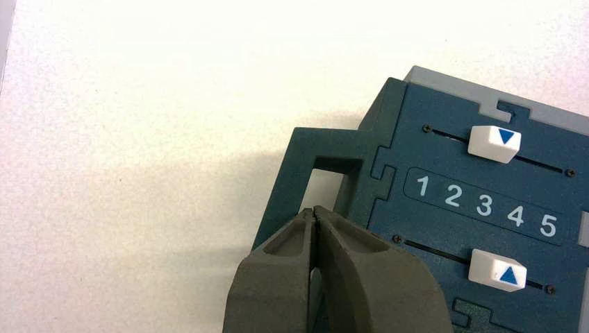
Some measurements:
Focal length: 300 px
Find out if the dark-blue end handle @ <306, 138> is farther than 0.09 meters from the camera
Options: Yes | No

Yes

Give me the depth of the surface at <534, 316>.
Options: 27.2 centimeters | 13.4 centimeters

13.4 centimeters

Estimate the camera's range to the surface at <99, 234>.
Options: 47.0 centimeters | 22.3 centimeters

22.3 centimeters

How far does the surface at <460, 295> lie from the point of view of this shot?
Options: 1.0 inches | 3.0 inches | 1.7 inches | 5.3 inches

5.3 inches

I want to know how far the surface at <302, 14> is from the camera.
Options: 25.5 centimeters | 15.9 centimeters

25.5 centimeters

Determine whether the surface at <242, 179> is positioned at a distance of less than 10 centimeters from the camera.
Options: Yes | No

No

